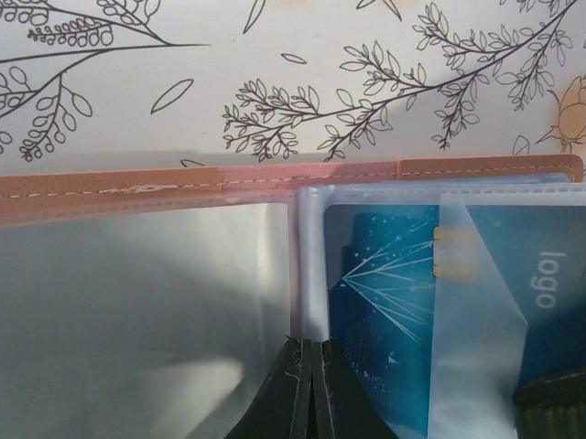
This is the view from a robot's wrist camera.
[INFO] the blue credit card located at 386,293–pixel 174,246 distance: 49mm
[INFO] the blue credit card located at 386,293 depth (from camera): 92mm
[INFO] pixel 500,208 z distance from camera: 86mm
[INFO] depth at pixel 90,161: 81mm
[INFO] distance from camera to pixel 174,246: 84mm
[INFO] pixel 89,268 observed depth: 80mm
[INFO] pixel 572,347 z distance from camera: 82mm
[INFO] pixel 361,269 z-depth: 91mm
